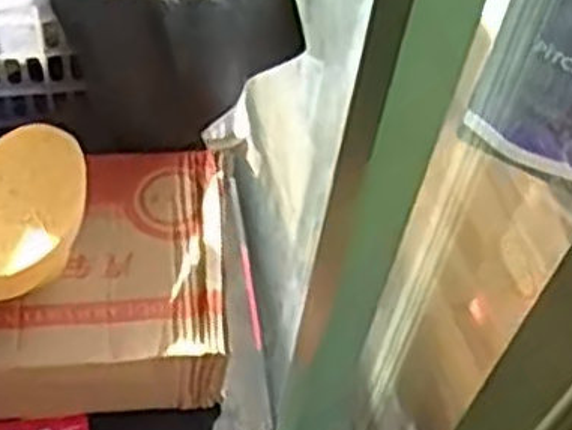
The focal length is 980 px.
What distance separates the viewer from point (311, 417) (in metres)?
0.902

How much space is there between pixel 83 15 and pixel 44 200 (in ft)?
0.497

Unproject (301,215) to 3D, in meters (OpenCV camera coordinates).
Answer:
(0.015, 0.001, 1.005)

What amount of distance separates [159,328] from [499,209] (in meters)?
0.430

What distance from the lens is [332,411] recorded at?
2.991 ft

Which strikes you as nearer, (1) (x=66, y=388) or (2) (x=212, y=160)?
(1) (x=66, y=388)

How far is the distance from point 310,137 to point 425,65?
43.4cm

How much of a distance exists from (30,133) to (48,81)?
0.097 m

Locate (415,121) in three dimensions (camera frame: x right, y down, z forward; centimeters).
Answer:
(7.7, -5.6, 58.7)

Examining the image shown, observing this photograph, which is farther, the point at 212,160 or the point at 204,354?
the point at 212,160

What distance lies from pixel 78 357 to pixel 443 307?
0.531m

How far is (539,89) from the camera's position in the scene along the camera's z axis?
30.32 inches

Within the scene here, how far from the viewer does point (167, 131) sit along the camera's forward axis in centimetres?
82.1

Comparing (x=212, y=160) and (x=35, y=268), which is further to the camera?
(x=212, y=160)

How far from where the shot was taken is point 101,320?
2.434ft

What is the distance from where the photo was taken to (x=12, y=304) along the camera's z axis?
73.6 cm

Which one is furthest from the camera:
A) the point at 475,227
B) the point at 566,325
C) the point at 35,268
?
the point at 475,227

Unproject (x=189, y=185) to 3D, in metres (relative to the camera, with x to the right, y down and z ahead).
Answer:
(-0.080, -0.024, 0.815)

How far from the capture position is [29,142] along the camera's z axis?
0.756 metres

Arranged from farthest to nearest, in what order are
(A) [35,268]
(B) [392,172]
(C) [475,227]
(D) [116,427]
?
(C) [475,227] > (D) [116,427] > (A) [35,268] > (B) [392,172]

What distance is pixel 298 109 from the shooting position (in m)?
0.966

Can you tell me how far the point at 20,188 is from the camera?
2.413ft

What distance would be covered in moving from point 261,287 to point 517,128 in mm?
358
